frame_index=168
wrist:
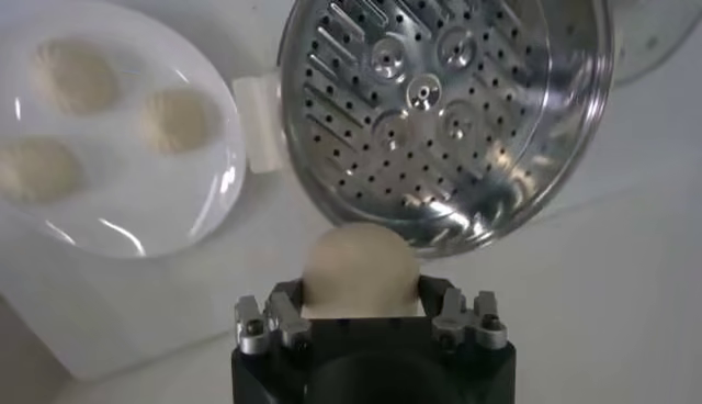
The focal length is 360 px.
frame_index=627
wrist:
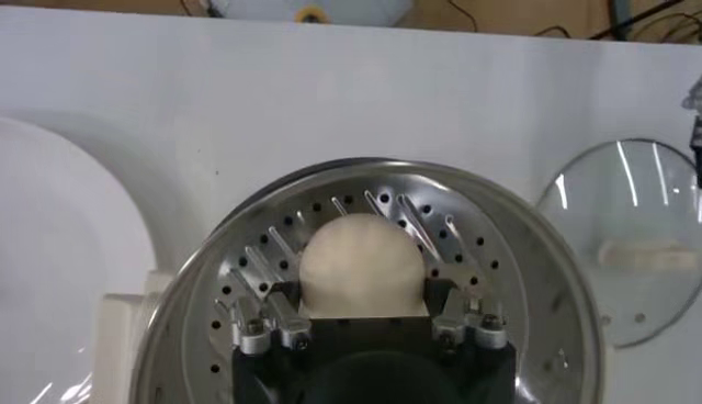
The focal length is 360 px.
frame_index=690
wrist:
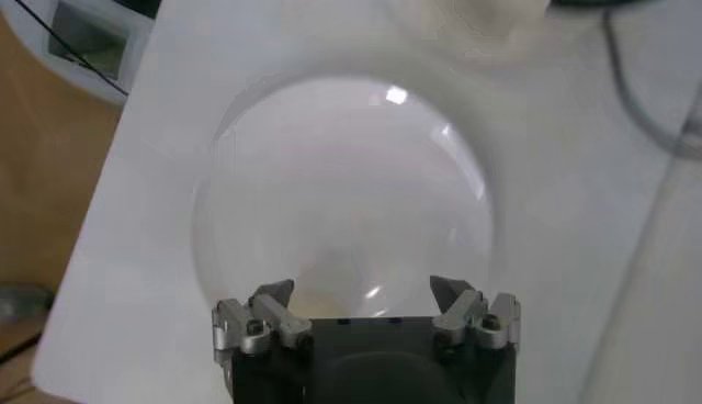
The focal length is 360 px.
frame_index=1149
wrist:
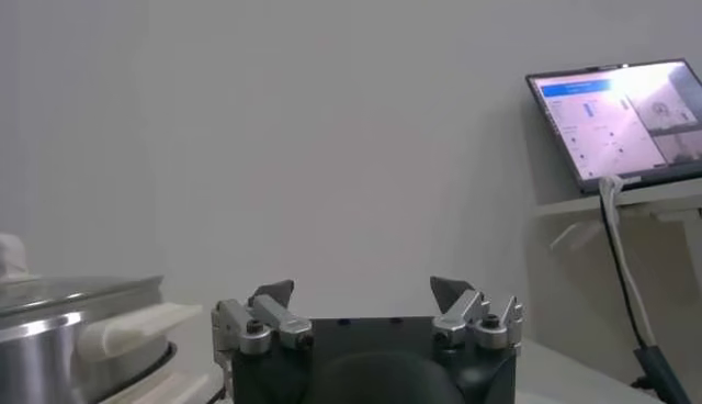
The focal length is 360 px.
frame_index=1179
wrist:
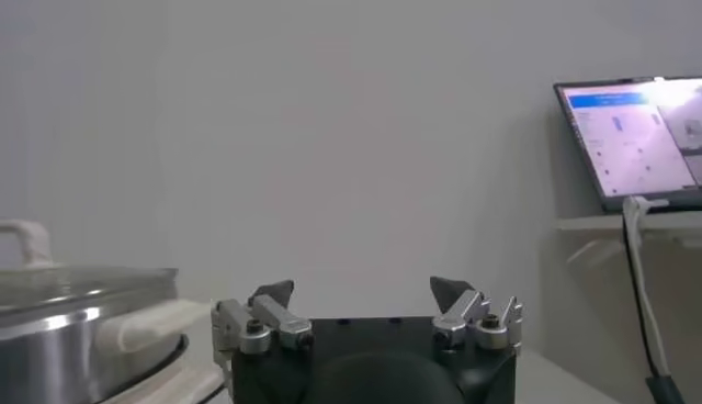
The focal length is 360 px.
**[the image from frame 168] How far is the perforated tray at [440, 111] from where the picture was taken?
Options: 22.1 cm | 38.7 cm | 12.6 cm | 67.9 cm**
38.7 cm

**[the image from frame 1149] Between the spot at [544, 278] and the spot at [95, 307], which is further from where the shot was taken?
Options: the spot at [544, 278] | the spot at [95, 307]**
the spot at [544, 278]

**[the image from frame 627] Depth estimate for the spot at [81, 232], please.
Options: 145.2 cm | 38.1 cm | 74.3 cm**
38.1 cm

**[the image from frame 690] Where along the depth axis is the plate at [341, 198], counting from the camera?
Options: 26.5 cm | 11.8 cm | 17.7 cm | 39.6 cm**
39.6 cm

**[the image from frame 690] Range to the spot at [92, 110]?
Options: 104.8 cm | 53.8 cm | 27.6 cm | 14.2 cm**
104.8 cm

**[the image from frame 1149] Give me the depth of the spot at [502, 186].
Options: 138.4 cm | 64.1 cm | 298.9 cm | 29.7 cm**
64.1 cm

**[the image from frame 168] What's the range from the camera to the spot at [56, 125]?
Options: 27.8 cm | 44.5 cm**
44.5 cm

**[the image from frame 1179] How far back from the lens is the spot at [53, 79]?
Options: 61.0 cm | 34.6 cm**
61.0 cm

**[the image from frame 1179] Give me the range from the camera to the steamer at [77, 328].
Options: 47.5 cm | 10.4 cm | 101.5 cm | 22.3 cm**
22.3 cm

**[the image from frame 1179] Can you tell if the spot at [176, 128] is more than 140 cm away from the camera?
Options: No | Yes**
No

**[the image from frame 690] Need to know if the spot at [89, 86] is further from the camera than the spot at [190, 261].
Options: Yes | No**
Yes

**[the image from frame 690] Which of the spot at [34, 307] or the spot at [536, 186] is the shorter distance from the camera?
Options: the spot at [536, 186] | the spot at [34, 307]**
the spot at [536, 186]

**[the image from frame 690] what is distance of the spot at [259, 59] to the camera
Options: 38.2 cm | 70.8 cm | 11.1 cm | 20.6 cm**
38.2 cm

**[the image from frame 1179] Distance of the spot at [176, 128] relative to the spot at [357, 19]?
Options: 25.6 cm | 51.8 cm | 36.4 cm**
36.4 cm

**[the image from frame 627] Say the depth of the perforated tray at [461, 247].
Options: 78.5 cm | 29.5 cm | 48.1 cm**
29.5 cm

